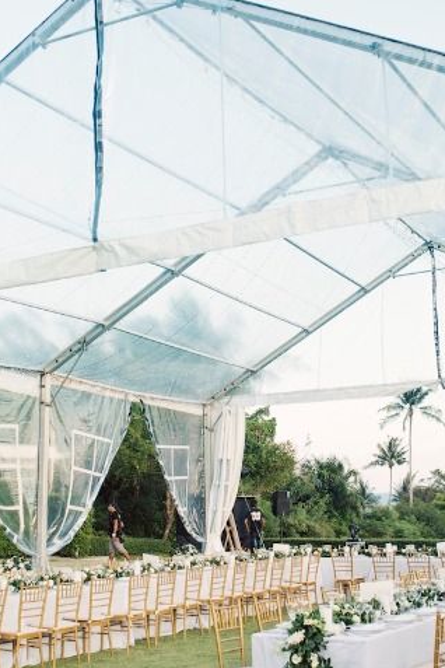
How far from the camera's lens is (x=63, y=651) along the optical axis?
30.0 feet

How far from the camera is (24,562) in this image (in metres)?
11.4

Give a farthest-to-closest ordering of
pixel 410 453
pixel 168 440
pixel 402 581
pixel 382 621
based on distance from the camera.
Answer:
pixel 410 453, pixel 168 440, pixel 402 581, pixel 382 621

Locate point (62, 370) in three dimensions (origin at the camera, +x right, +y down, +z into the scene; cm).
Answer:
(-235, 53, 1307)

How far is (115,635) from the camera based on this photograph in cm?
1008

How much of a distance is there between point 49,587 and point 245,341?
21.1 ft

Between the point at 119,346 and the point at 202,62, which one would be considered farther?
the point at 119,346

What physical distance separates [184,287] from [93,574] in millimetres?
4159

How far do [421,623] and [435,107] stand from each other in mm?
3877

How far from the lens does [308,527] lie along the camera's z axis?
27094 millimetres

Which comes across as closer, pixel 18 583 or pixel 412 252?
pixel 18 583

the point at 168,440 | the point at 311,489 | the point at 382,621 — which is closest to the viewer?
the point at 382,621

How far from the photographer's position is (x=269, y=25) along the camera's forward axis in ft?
23.9

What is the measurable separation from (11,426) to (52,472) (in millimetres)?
972

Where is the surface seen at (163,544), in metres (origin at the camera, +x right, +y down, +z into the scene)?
(-1.73, 6.11, 26.13)

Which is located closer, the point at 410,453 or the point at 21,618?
the point at 21,618

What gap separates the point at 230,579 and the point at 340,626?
6.55 m

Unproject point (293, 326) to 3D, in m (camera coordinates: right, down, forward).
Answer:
(1.18, -0.12, 14.89)

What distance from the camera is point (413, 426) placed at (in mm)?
41038

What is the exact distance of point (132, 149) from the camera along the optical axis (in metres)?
8.29

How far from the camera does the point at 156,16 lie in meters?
7.56

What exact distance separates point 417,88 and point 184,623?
7.38 meters

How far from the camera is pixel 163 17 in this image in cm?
757
